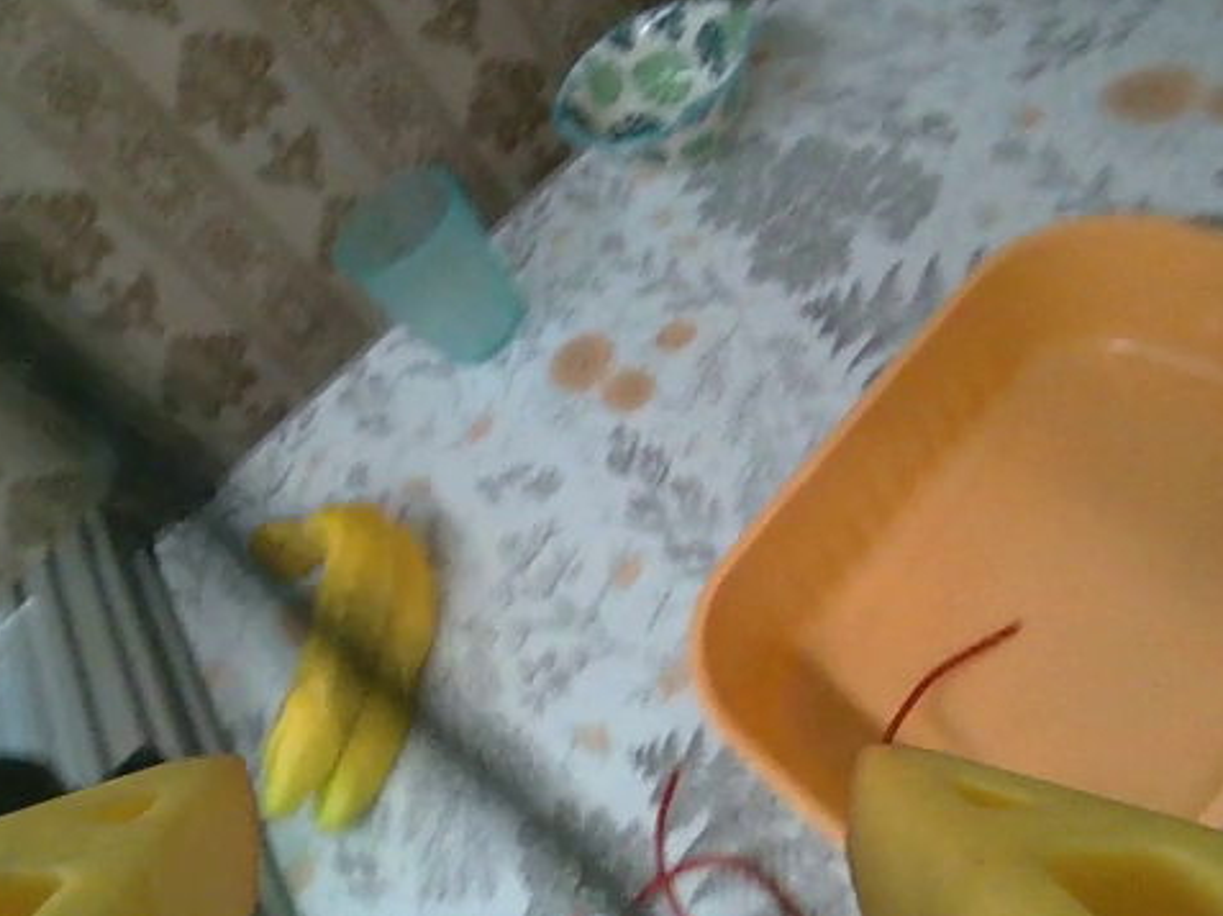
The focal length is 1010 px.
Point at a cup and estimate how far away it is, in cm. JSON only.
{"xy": [411, 247], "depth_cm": 54.4}
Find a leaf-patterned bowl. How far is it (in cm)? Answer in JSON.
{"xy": [655, 93], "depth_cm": 62.8}
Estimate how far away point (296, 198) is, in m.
0.660
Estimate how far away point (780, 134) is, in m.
0.578
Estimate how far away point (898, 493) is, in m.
0.404
